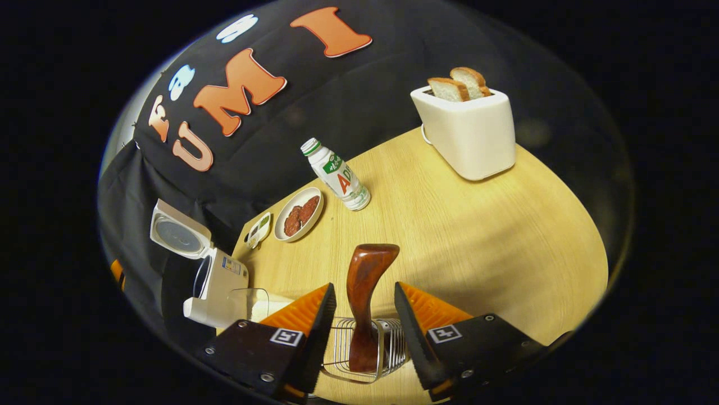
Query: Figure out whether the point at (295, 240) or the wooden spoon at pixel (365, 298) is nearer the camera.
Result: The wooden spoon at pixel (365, 298).
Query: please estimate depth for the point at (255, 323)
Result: 66 mm.
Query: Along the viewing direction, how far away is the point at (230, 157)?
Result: 640 mm.
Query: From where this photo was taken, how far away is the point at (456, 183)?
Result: 306 mm.
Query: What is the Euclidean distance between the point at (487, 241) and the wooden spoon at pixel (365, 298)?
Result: 199 mm.
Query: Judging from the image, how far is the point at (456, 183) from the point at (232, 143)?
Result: 827 mm.
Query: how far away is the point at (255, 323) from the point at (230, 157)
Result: 860 mm.
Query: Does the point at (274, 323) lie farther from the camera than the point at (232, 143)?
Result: No.
